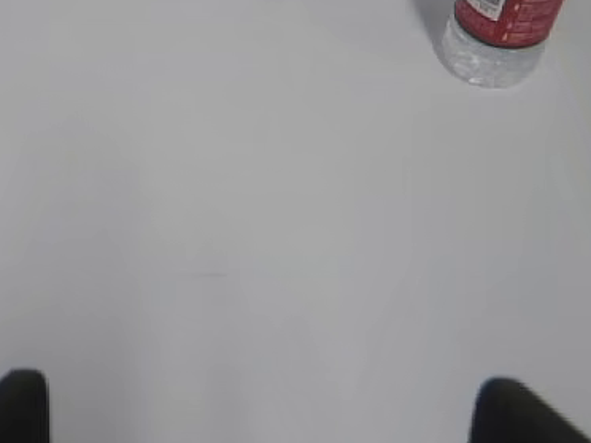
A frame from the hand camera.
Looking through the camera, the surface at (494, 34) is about 18.3 inches away.
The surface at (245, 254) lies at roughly 16.0 inches from the camera.
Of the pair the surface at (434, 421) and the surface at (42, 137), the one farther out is the surface at (42, 137).
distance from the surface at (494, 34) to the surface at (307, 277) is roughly 7.4 inches
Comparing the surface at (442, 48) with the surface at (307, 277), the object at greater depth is the surface at (442, 48).
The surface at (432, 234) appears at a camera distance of 16.6 inches.
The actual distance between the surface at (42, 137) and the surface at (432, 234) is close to 9.0 inches.
